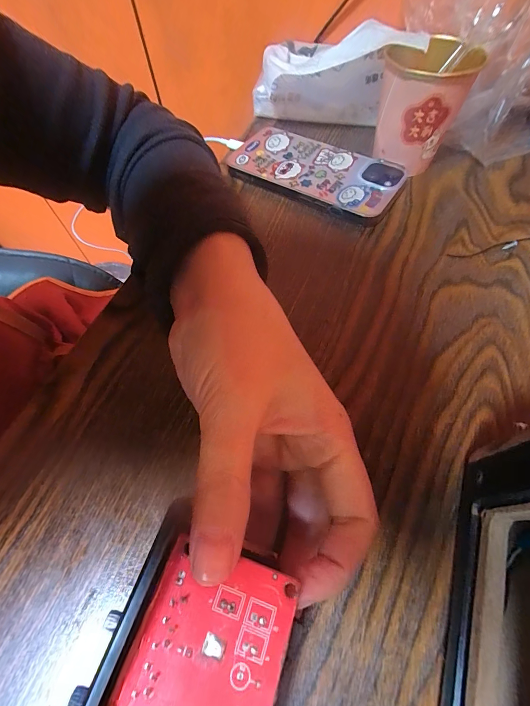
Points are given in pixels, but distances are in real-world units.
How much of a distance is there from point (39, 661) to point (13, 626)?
0.019m

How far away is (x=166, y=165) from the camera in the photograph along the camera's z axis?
0.199 m

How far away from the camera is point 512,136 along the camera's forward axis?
293mm

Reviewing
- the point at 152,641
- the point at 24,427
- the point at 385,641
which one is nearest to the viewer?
the point at 152,641

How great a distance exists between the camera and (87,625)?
136 millimetres

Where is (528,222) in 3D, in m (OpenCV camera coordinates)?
(0.205, -0.102, 0.248)

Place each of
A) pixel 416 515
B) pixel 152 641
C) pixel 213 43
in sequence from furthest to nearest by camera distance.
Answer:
pixel 213 43 → pixel 416 515 → pixel 152 641

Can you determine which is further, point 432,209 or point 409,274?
point 432,209

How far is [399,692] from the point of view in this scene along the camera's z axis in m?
0.122

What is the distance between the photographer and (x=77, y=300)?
44.4 centimetres

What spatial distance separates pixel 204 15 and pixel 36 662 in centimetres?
59.5

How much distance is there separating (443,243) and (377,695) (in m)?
0.259

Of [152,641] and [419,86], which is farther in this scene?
[419,86]

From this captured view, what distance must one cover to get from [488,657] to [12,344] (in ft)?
0.991

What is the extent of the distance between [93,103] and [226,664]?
0.950ft

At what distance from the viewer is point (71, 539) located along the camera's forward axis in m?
0.151

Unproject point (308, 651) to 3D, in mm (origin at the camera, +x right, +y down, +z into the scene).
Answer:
(18, 122, 129)

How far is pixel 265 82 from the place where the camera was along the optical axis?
30.0 cm

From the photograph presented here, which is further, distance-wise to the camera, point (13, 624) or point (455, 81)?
point (455, 81)

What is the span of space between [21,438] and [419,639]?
0.216m

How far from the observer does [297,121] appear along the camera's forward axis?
0.328 meters

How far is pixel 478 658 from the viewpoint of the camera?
0.360 feet

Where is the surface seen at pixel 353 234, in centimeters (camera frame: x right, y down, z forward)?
(6.8, -9.2, 24.5)
